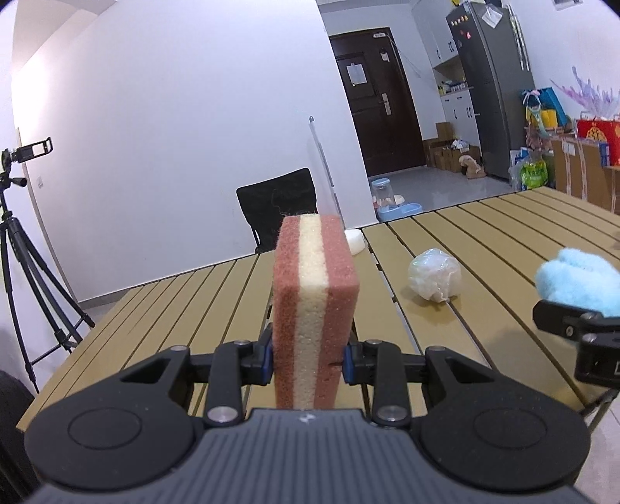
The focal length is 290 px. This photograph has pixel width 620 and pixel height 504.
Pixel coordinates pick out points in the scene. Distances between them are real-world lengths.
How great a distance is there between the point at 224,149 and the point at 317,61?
2.699 ft

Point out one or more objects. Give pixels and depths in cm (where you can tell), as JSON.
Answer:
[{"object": "crumpled clear plastic wad", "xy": [434, 280]}, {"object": "slatted wooden table", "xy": [484, 240], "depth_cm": 42.1}, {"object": "blue ball", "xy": [579, 281]}]

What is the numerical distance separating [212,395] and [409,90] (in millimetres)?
4399

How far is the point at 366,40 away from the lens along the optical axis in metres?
3.172

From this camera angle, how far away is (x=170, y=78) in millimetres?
1506

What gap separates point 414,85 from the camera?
339.3 cm

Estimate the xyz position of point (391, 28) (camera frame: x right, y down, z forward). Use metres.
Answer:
(1.183, -3.331, 3.051)

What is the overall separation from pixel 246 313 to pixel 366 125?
3883 mm

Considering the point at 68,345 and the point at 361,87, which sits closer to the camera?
the point at 68,345

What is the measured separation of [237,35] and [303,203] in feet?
4.096

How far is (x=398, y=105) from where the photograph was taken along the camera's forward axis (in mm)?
3531

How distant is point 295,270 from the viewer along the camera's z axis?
0.336ft

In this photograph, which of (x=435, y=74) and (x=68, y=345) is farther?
(x=435, y=74)

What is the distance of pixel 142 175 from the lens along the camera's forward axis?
1.773 meters

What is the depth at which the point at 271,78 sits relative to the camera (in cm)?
152.8

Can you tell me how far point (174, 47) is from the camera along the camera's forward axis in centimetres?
141.2

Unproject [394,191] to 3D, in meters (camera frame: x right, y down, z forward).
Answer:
(0.922, -0.737, 2.978)

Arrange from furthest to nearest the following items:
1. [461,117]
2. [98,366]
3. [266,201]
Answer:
1. [461,117]
2. [266,201]
3. [98,366]
